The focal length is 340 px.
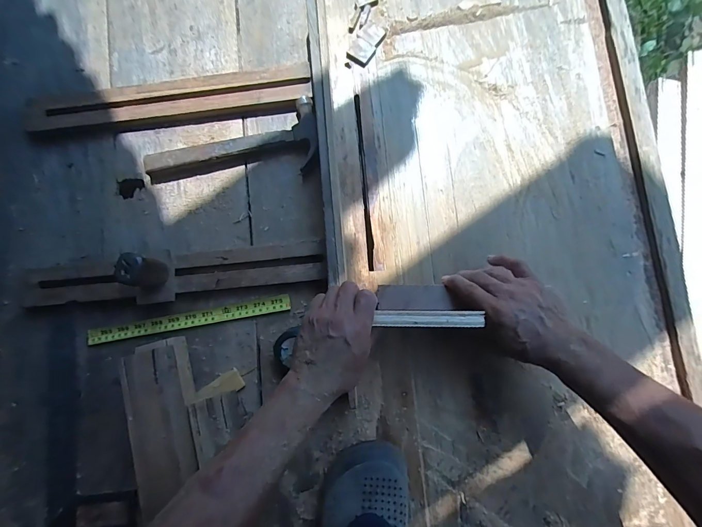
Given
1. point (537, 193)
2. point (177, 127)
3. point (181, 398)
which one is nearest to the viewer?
point (181, 398)

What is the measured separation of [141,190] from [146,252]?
0.104m

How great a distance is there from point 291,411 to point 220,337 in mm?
212

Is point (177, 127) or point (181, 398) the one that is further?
point (177, 127)

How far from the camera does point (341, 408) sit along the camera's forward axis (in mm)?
467

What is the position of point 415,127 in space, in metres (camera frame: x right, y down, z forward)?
(0.099, -0.207, 0.524)

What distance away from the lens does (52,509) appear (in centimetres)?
47.8

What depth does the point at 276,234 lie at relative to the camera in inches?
20.00

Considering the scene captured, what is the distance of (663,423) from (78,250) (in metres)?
0.745

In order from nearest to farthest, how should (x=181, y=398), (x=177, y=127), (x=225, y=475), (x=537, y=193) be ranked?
(x=225, y=475) → (x=181, y=398) → (x=537, y=193) → (x=177, y=127)

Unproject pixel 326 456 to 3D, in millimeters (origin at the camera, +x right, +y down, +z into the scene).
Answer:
(-33, 263, 466)

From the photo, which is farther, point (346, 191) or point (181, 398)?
point (346, 191)

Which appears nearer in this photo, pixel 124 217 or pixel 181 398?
pixel 181 398

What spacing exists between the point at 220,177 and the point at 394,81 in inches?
12.21

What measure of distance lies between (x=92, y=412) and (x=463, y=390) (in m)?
0.539

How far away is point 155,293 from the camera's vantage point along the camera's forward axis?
1.608ft

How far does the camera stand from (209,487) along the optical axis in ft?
0.960

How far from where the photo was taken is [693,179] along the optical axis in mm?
708

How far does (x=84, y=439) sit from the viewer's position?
49.8 centimetres

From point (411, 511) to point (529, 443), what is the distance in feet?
0.586

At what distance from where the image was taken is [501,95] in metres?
0.521

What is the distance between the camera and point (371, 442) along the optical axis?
45.9 cm

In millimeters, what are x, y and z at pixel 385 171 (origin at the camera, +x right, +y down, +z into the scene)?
(52, -139, 515)
